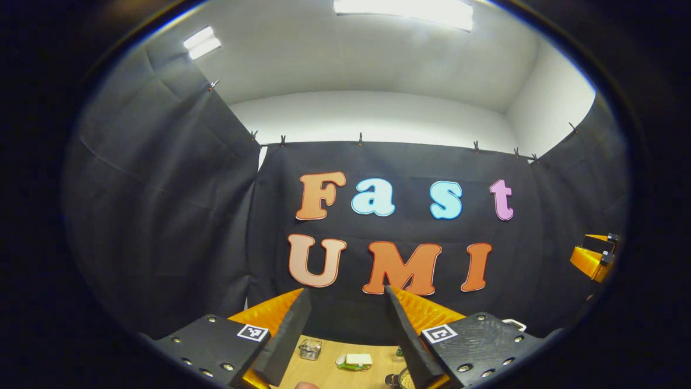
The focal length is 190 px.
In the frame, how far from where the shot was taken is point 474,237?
27.74 inches

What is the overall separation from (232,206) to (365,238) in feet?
2.45

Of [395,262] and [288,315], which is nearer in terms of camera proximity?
[288,315]

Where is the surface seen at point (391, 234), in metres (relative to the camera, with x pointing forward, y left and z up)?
(0.827, -0.214, -0.211)

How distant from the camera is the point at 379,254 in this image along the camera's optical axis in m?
0.80

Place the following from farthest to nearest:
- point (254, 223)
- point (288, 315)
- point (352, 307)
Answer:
point (254, 223), point (352, 307), point (288, 315)

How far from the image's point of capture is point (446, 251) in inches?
28.68

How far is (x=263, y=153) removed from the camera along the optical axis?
1.26 m

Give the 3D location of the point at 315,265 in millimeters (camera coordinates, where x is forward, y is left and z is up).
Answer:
(831, 143, -385)

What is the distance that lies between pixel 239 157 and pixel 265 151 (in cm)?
28.4

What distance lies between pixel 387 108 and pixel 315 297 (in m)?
2.16

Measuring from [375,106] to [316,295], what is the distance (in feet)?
7.10

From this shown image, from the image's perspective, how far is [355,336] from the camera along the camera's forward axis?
622 millimetres

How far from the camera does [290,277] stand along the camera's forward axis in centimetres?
83.0

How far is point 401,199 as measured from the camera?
35.07 inches

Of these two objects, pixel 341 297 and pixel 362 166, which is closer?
pixel 341 297

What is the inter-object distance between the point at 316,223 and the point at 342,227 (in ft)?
0.45

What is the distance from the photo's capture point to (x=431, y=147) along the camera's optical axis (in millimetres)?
975

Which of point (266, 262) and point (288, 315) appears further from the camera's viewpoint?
point (266, 262)

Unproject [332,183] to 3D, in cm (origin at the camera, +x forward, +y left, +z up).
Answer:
(101.0, 7.3, 6.9)

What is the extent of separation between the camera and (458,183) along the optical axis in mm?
837

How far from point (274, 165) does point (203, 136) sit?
0.54 meters

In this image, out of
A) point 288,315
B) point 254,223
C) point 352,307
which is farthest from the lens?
point 254,223
